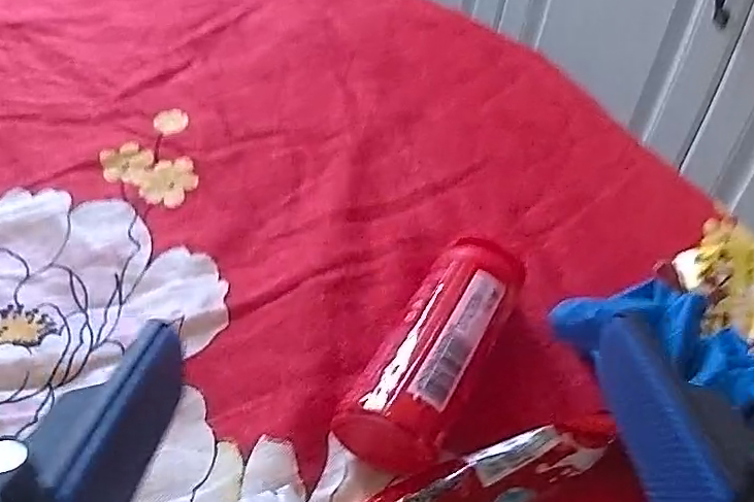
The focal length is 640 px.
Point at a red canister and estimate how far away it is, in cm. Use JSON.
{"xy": [416, 381], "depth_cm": 17.7}
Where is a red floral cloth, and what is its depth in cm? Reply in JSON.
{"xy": [261, 126], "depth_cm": 30.1}
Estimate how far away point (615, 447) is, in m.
0.192
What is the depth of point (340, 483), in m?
0.173
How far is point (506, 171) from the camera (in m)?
0.301
